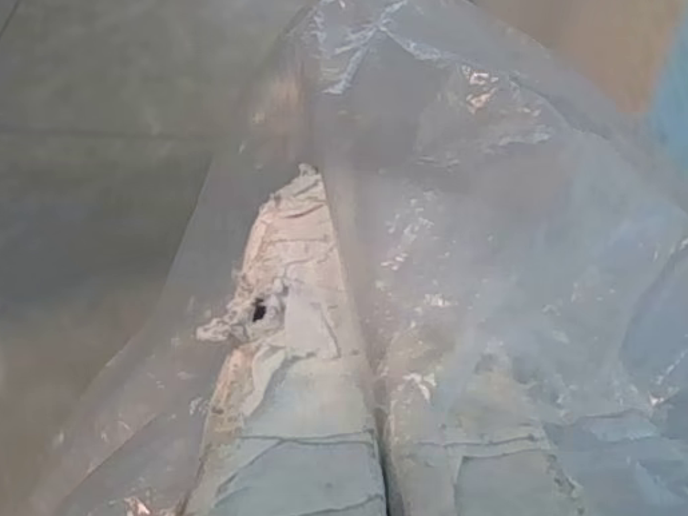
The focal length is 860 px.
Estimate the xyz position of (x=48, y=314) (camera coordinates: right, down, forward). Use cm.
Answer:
(-33.0, 6.4, 93.8)

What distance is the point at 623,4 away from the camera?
38.9 centimetres

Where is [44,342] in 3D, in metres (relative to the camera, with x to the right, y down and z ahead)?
(-0.326, 0.092, 0.912)

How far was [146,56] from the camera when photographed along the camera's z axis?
1272mm

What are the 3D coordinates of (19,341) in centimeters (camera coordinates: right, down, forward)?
(-35.4, 9.1, 91.2)

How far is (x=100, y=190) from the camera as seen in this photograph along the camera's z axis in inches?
42.30

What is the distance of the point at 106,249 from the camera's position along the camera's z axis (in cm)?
100.8

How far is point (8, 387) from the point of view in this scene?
34.33 inches

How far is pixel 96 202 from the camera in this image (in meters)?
1.059

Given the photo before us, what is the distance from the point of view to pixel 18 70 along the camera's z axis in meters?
1.237

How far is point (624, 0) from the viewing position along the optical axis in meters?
0.385

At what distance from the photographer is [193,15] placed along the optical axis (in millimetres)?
1355
